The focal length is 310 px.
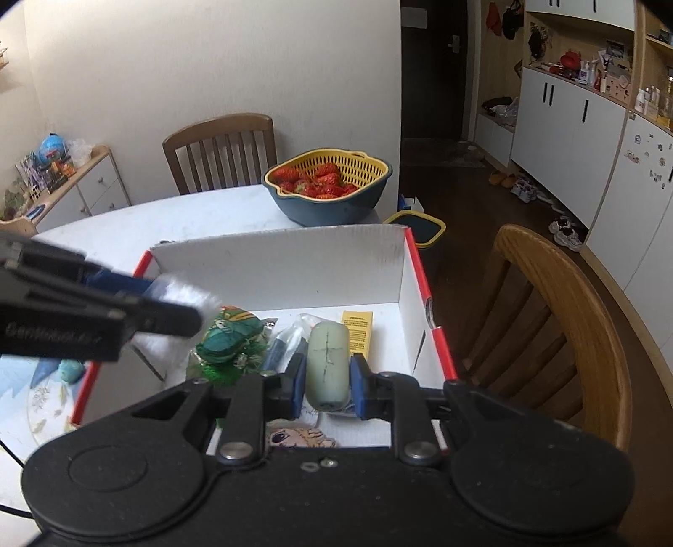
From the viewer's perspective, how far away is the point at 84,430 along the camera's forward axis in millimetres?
50

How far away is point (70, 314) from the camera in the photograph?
7.4cm

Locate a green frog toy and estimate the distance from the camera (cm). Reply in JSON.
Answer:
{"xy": [229, 336], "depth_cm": 24.6}

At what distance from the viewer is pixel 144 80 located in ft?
2.970

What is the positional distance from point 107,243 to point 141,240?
10.7 cm

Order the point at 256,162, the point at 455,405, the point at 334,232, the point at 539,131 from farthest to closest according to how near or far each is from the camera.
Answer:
1. the point at 539,131
2. the point at 256,162
3. the point at 334,232
4. the point at 455,405

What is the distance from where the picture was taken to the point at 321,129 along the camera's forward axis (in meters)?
1.185

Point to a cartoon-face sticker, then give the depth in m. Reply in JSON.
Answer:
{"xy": [300, 438], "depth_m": 0.234}

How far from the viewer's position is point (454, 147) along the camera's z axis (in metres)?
2.522

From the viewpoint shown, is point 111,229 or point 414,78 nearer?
point 111,229

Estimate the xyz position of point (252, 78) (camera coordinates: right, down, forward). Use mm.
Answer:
(-301, -814, 997)

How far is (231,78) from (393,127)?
703 mm

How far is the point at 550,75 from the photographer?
1314mm

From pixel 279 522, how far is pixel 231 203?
603 mm

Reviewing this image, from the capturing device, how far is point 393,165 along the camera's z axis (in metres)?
1.330

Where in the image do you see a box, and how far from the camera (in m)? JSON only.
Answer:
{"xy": [336, 270], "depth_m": 0.336}

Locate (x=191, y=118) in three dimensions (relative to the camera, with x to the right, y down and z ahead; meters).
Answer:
(-0.571, -0.696, 1.073)

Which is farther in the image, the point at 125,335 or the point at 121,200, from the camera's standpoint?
the point at 121,200

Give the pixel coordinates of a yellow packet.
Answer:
(357, 331)

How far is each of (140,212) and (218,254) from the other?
0.446m

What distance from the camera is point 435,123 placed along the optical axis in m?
2.609
